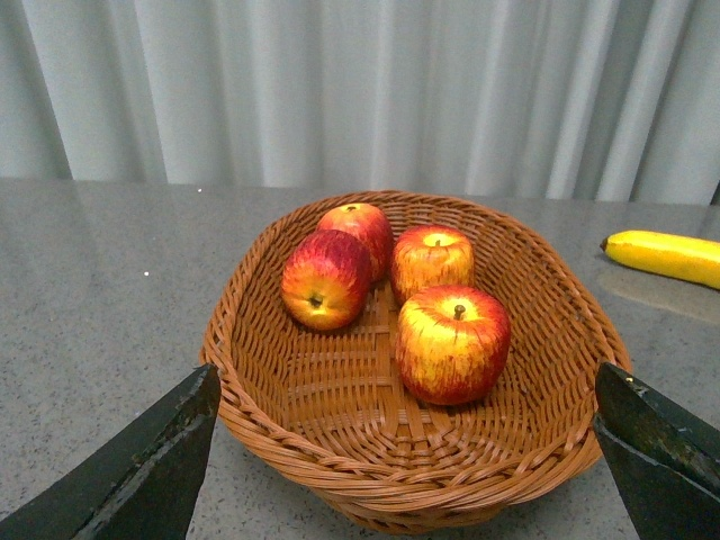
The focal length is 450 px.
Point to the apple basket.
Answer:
[339,451]

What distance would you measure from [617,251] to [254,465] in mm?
416

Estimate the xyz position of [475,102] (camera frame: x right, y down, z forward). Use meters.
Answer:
(0.158, -0.238, 0.613)

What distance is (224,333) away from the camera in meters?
0.253

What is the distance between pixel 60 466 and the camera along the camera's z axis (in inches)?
9.84

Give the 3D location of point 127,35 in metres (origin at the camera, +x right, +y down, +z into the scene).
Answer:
(-0.316, -0.329, 0.606)

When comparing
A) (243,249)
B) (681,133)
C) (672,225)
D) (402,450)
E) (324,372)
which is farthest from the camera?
(681,133)

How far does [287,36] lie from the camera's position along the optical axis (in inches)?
22.92

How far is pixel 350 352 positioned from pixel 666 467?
0.841ft

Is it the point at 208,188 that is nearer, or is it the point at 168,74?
the point at 168,74

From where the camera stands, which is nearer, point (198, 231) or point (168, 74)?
point (198, 231)

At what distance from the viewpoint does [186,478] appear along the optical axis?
84 mm

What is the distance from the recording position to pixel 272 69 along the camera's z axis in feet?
1.956

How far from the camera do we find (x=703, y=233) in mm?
559

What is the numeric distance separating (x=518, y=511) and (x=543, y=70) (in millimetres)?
573

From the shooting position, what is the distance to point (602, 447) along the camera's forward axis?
0.095m

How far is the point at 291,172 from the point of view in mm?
674

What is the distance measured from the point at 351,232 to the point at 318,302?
0.072m
